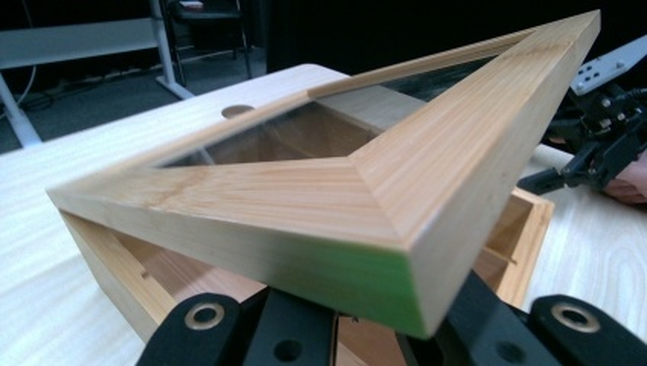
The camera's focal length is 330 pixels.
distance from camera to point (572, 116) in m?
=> 0.38
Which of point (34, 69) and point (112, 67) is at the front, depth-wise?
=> point (34, 69)
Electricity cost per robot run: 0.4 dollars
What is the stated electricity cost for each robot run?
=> 0.4 dollars
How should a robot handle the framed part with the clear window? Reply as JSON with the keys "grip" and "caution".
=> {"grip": "hold it by the solid frame edge", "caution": "move slowly and avoid pressing on the clear panel"}
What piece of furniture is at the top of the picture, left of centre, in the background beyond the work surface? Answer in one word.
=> Chair
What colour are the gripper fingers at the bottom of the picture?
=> The gripper fingers are black.
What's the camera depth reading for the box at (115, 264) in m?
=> 0.16
